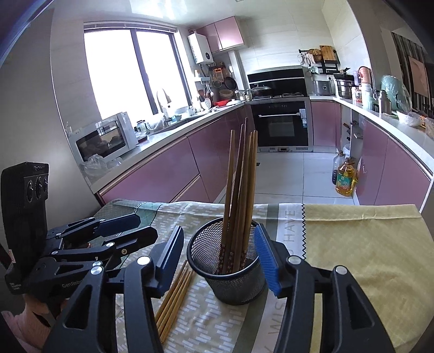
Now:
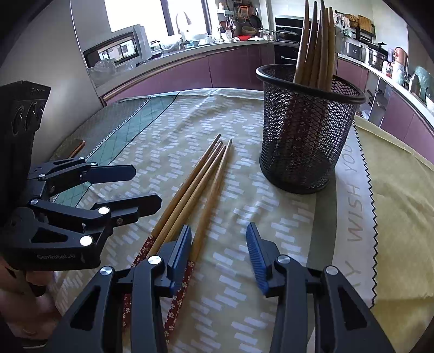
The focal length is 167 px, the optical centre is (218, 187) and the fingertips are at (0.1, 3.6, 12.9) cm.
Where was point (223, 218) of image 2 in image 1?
[187, 321]
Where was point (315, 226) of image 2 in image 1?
[243, 326]
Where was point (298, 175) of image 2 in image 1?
[232, 294]
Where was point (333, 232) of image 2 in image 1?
[256, 329]
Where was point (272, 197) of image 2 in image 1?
[217, 309]
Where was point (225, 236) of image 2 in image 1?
[188, 331]
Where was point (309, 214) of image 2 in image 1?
[240, 318]
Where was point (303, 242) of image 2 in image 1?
[233, 336]
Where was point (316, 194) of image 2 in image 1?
[249, 303]
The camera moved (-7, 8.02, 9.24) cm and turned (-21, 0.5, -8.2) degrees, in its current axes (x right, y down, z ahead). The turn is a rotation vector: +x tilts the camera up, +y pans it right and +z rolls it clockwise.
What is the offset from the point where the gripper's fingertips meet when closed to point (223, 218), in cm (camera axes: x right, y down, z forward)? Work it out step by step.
In image 1: (187, 321)
Lens distortion: too large to triangulate
Depth by eye ≈ 13.7 cm
Right of the camera = (x − centre x) × depth / focal length = (223 − 218) × 13.7 / 167 = 0.4 cm
Down from the camera = (y − centre y) × depth / focal length = (218 − 187) × 13.7 / 167 = 2.5 cm
Offset = (right, down, depth) − fingertips = (0.4, 2.5, 13.7) − (0.1, 3.6, 12.9) = (0.3, -1.1, 0.8) cm
Between the fingers? maybe
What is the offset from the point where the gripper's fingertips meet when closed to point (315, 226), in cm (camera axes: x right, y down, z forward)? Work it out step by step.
In image 1: (243, 326)
Lens distortion: too large to triangulate
Depth by eye ≈ 11.8 cm
Right of the camera ≈ 8.0 cm
Down from the camera ≈ 3.1 cm
Offset = (right, down, depth) − fingertips = (8.0, 3.1, 11.8) − (0.1, 3.6, 12.9) = (7.9, -0.5, -1.1) cm
Between the fingers? no
